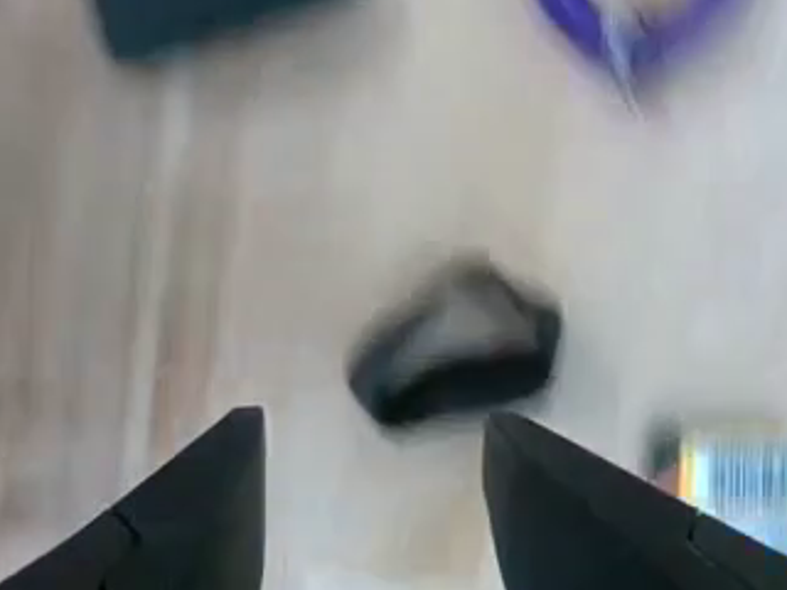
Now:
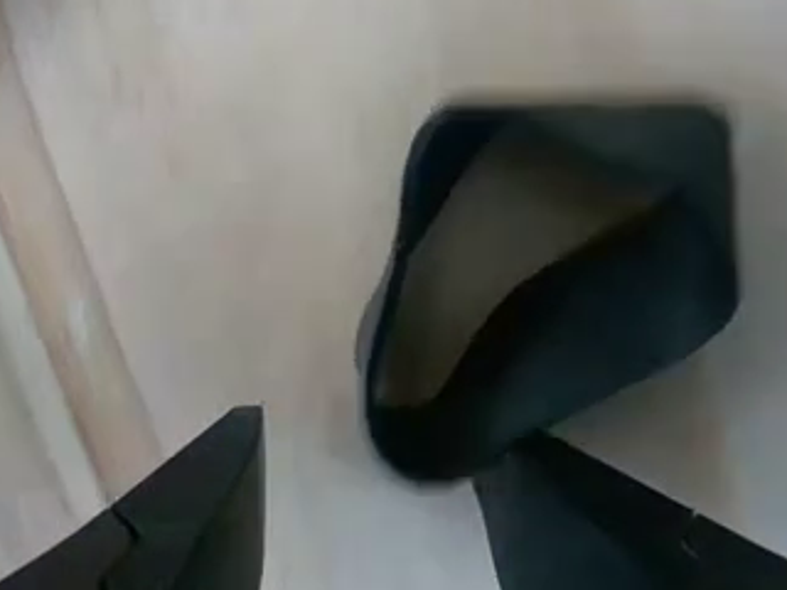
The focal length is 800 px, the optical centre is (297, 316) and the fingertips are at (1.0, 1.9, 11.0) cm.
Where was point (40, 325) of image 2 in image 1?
[171, 268]
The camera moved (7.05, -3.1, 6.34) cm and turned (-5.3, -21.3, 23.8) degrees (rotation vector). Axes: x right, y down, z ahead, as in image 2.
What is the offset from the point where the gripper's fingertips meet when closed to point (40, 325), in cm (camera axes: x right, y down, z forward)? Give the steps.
In image 1: (171, 268)
Lens distortion: small
Without the rotation = (171, 268) rotated by (5.3, 21.3, -23.8) degrees = (439, 188)
Parallax in x = 439 - 40 = 399 px
Pixels from centre = 439 - 297 = 142 px
Depth = (focal length * move right - pixels from centre * move ahead) / parallax = (800 * 7.05 - 142 * 6.34) / 399 = (5640 - 900.28) / 399 = 4739.72 / 399 = 11.9 cm
Right of the camera = (x - centre x) * depth / focal length = (40 - 297) * 11.9 / 800 = -3.8 cm
Down from the camera = (y - centre y) * depth / focal length = (325 - 316) * 11.9 / 800 = 0.1 cm
Offset = (right, down, depth) - fingertips = (-3.8, 0.1, 11.9) - (1.0, 1.9, 11.0) = (-4.8, -1.8, 0.9) cm
Between the fingers? maybe
